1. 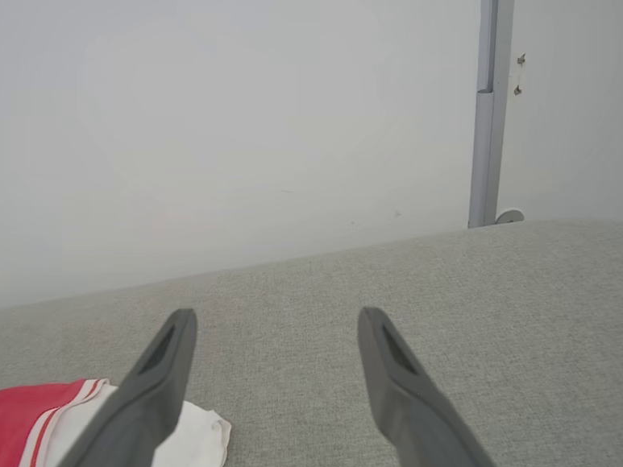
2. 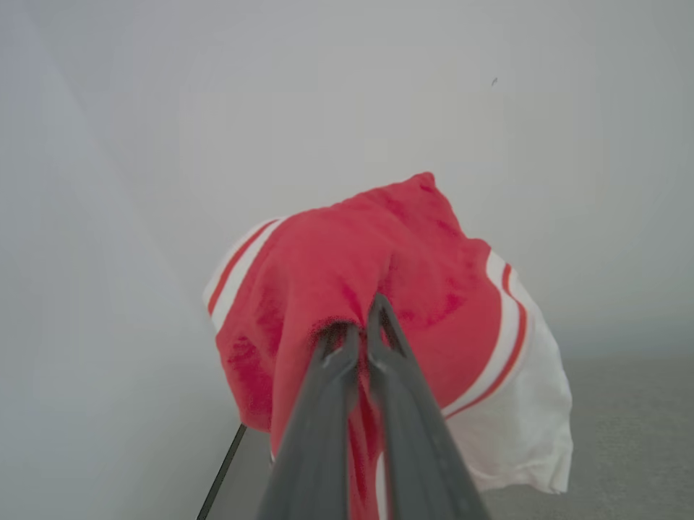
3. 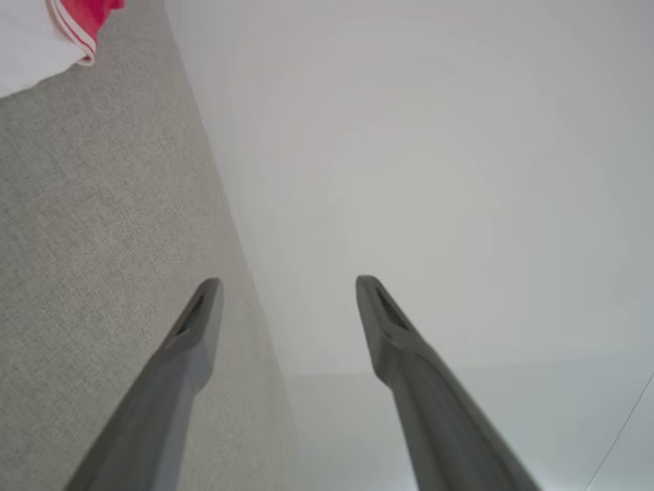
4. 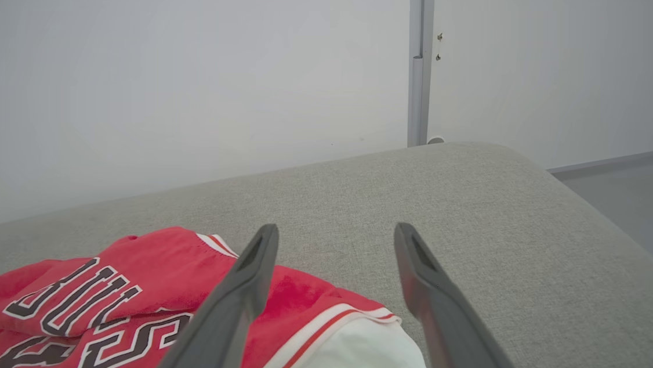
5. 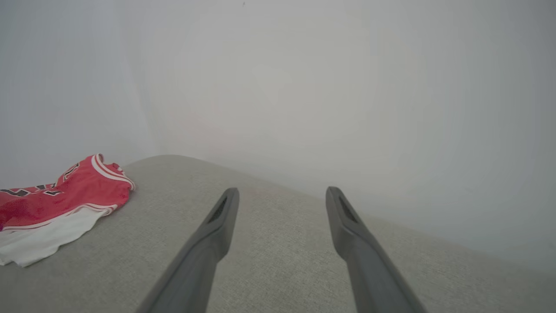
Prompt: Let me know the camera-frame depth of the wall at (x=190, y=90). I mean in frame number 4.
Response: 52.5 cm

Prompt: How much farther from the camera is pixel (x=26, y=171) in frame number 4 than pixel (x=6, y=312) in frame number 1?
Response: 12.2 cm

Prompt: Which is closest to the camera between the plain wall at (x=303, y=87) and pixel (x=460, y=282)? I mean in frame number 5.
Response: pixel (x=460, y=282)

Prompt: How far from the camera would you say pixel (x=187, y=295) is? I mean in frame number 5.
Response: 6.2 cm

